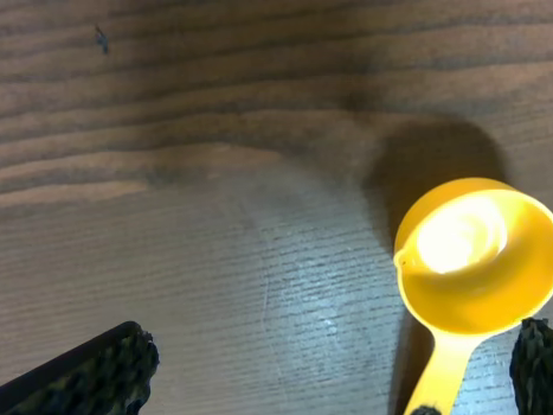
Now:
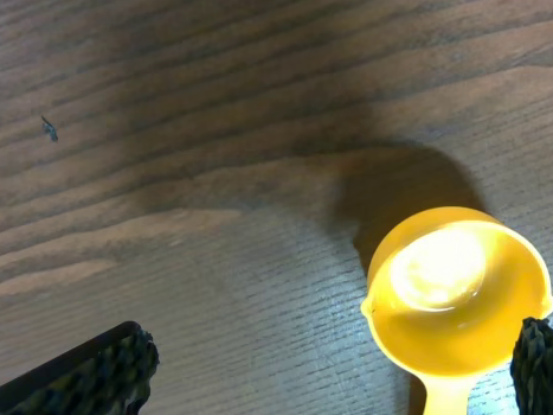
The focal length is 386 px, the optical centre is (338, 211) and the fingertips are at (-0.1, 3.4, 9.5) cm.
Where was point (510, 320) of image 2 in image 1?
[521, 290]
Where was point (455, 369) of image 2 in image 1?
[465, 328]
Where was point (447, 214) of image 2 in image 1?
[484, 183]
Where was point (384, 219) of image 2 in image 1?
[418, 183]
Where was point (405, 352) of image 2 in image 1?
[423, 308]
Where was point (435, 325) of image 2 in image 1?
[453, 287]
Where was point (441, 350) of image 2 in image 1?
[455, 310]
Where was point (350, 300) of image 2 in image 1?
[371, 255]
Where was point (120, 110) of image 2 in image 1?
[178, 34]
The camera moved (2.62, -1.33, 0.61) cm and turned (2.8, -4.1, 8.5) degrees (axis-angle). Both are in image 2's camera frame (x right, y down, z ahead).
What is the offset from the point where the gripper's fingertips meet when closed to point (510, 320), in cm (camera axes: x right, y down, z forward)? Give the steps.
Match in image 1: (521, 290)
Lens distortion: small
Without the rotation = (521, 290) rotated by (-2.8, 4.1, -8.5) degrees = (570, 282)
Parallax in x = 570 - 510 = 60 px
Pixels from centre = 570 - 338 = 232 px
Depth = (focal length * move right - pixels from centre * move ahead) / parallax = (386 * 2.62 - 232 * 0.61) / 60 = (1011.32 - 141.52) / 60 = 869.8 / 60 = 14.5 cm
Right of the camera = (x - centre x) * depth / focal length = (510 - 338) * 14.5 / 386 = 6.5 cm
Down from the camera = (y - centre y) * depth / focal length = (320 - 211) * 14.5 / 386 = 4.1 cm
Offset = (right, down, depth) - fingertips = (6.5, 4.1, 14.5) - (-0.1, 3.4, 9.5) = (6.6, 0.7, 5.0) cm
Between the fingers? no
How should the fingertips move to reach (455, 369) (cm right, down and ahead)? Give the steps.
Match in image 1: (465, 328)
Lens distortion: small
Without the rotation = (465, 328) rotated by (-2.8, 4.1, -8.5) degrees = (517, 329)
Parallax in x = 517 - 455 = 62 px
Pixels from centre = 517 - 338 = 179 px
Depth = (focal length * move right - pixels from centre * move ahead) / parallax = (386 * 2.62 - 179 * 0.61) / 62 = (1011.32 - 109.19) / 62 = 902.13 / 62 = 14.6 cm
Right of the camera = (x - centre x) * depth / focal length = (455 - 338) * 14.6 / 386 = 4.4 cm
Down from the camera = (y - centre y) * depth / focal length = (369 - 211) * 14.6 / 386 = 6.0 cm
Offset = (right, down, depth) - fingertips = (4.4, 6.0, 14.6) - (-0.1, 3.4, 9.5) = (4.5, 2.6, 5.1) cm
Between the fingers? no
